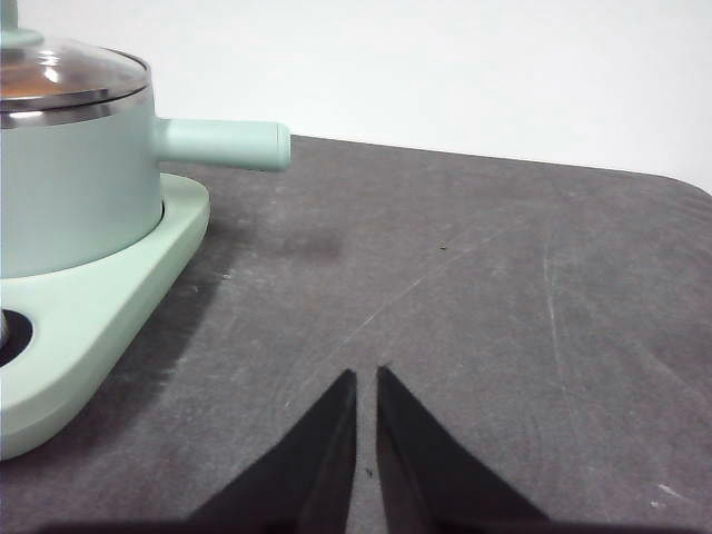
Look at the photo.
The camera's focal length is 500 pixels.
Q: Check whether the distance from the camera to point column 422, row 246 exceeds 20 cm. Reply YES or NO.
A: YES
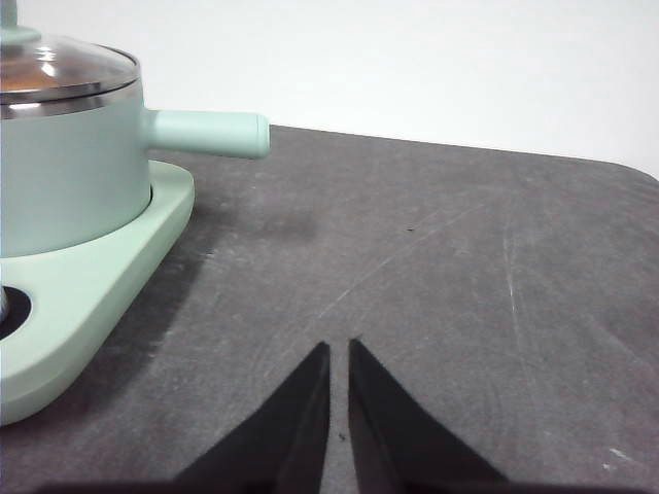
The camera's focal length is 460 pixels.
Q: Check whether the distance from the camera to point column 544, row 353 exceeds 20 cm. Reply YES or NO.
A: YES
